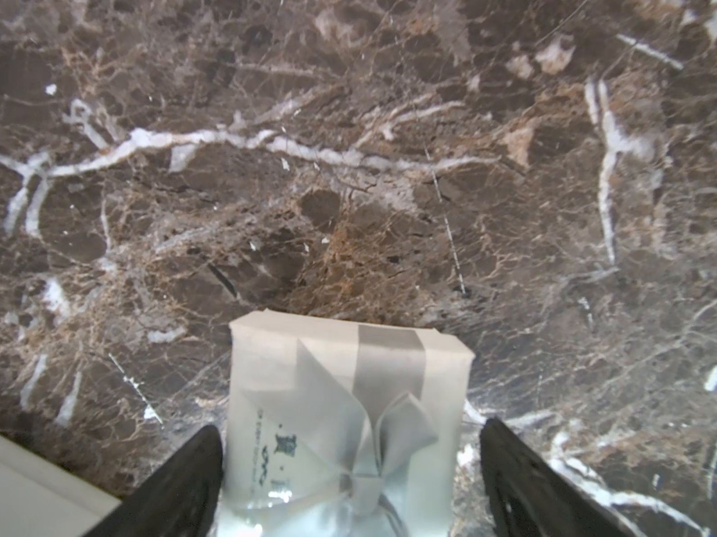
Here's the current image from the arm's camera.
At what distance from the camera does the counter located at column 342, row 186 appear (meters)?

0.123 m

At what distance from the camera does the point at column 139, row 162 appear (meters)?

0.118 m

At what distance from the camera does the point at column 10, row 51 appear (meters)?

0.113 m

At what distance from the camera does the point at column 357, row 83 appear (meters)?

0.121 m

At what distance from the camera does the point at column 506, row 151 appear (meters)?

0.125 m

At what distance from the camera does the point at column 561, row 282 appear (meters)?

0.130 m

